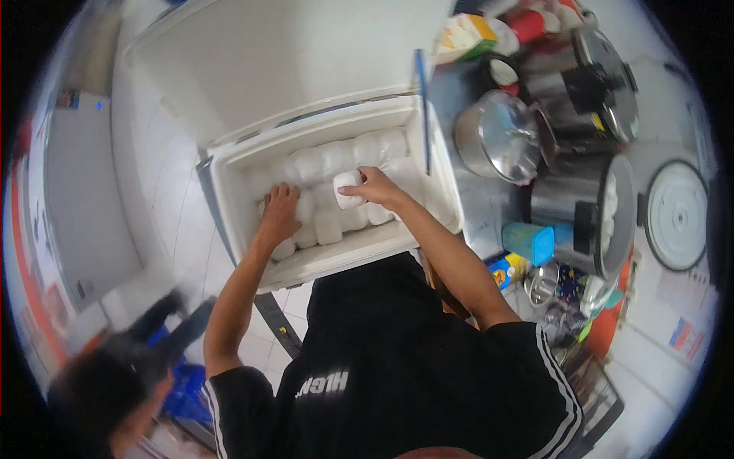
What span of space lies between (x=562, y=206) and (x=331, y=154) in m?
0.676

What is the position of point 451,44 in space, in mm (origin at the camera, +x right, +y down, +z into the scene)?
(219, -469, 415)

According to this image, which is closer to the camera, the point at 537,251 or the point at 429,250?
the point at 429,250

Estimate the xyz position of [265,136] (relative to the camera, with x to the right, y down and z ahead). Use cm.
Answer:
(-20.0, -19.4, 41.9)

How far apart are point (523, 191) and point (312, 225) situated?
659mm

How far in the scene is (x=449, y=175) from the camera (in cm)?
46.7

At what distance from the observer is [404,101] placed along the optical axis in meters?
0.441

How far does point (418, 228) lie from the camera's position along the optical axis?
1.369 ft

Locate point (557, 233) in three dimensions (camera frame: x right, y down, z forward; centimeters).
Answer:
(55.7, 0.3, 51.0)

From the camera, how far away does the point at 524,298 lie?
2.321ft

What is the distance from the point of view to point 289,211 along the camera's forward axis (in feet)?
1.619

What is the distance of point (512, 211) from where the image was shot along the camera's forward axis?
0.643 meters

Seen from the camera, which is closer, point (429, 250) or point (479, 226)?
point (429, 250)

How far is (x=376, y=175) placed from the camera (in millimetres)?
451

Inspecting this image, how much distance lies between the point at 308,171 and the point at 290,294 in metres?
1.109

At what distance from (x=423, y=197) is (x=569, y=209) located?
18.44 inches

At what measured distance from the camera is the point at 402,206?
0.420m

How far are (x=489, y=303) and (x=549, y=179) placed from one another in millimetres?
491

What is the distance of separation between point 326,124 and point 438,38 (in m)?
0.285

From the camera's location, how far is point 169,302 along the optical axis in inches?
48.88
